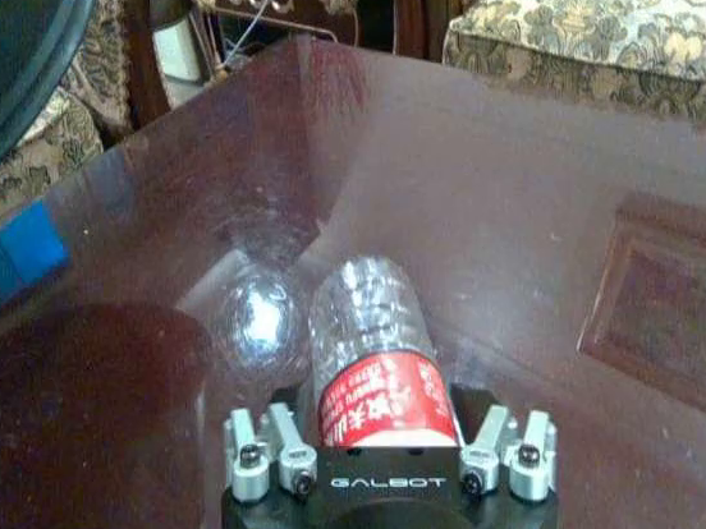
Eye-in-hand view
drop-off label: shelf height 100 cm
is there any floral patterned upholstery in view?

Yes, there's floral fabric on the seating in the background.

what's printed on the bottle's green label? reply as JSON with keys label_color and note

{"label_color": "red", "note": "The label is red, not green, and has white lettering including Chinese characters."}

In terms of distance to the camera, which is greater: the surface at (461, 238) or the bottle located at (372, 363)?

the surface at (461, 238)

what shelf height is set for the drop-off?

The drop-off shelf height is 100 cm.

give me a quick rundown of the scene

A gripper marked GALBOT is at the bottom edge, with a clear plastic bottle with a red label lying just in front of it on a glossy dark reddish-brown table. There's a bright glare spot on the surface and something blue at the left edge. Floral-upholstered seating is visible behind the table.

